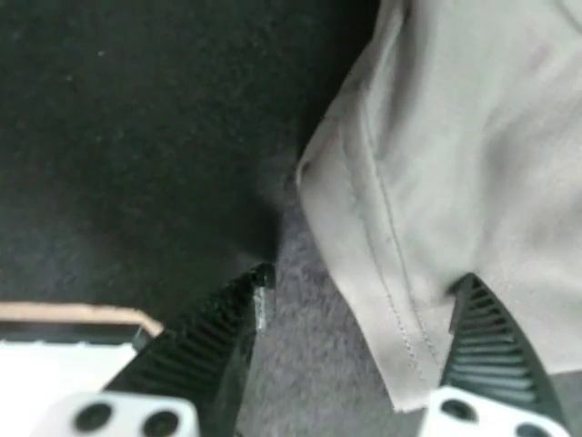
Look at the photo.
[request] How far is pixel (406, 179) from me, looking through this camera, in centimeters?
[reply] approx. 12.1 centimeters
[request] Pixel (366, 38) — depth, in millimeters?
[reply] approx. 111 millimeters
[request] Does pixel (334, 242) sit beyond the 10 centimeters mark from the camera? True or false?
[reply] true
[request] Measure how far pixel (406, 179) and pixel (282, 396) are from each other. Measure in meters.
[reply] approx. 0.100 meters
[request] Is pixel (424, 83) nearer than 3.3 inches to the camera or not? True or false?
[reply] false
